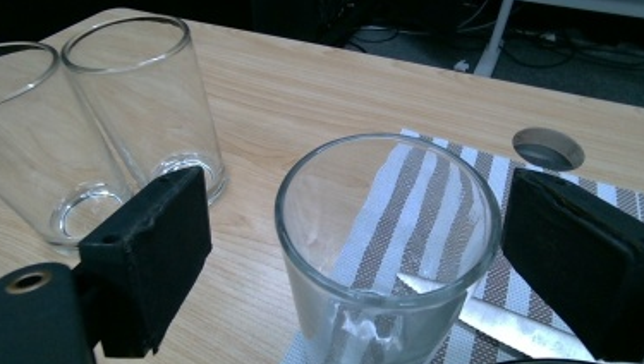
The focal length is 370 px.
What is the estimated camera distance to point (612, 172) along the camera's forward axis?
26.0 cm

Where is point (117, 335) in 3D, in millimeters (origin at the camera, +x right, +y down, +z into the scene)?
(-37, 28, 68)

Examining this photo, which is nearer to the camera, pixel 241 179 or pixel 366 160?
pixel 366 160

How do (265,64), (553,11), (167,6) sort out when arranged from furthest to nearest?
(553,11) > (167,6) > (265,64)

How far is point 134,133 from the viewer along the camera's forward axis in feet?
0.641

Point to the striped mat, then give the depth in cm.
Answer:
(442,182), 12.2 cm

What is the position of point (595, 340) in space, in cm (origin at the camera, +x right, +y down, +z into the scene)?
(5.2, 3.0, 7.0)

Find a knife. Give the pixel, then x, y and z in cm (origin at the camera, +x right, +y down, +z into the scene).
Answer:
[509, 323], at (9.5, 7.2, 18.9)

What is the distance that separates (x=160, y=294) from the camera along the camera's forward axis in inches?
2.87

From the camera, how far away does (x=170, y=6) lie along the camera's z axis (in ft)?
4.110

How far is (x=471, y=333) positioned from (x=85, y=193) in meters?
0.218

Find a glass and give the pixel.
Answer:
[385,253]

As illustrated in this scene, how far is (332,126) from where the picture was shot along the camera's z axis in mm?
307

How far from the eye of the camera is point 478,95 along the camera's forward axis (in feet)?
1.080

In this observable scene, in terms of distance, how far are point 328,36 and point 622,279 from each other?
5.337ft

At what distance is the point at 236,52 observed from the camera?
40.0 cm

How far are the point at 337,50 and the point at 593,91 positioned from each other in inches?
57.25

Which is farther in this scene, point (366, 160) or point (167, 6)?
point (167, 6)

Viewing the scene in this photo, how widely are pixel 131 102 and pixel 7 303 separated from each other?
0.486 feet

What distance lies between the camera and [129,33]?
208 mm
